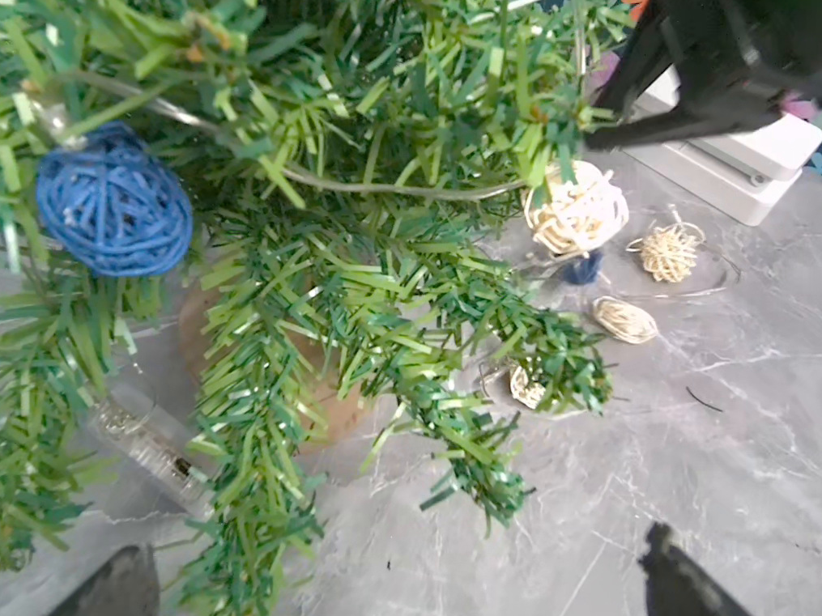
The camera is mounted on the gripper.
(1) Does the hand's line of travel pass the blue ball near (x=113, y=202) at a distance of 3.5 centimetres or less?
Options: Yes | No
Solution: No
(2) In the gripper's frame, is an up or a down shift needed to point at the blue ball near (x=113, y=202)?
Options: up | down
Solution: up
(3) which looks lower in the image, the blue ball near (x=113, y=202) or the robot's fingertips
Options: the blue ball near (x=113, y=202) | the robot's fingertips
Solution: the robot's fingertips
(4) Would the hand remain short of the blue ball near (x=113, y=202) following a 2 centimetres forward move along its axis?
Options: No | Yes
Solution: Yes
